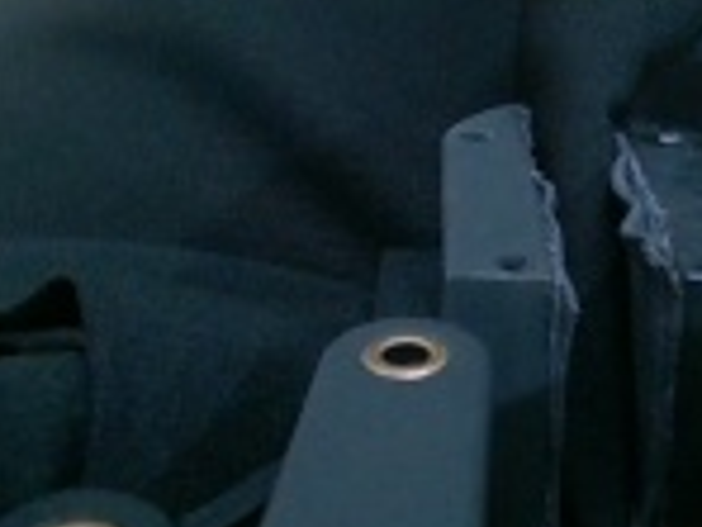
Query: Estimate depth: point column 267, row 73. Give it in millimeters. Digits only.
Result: 160
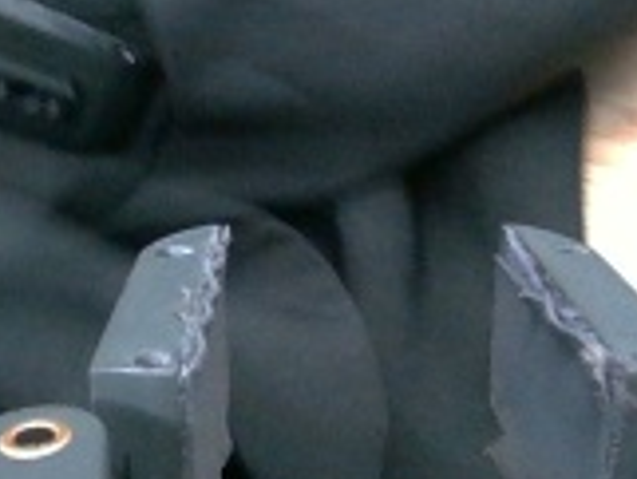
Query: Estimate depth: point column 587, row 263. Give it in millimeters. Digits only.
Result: 94
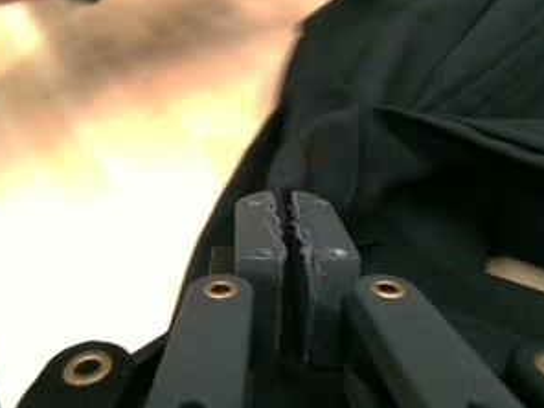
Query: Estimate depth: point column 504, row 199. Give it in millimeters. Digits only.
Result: 126
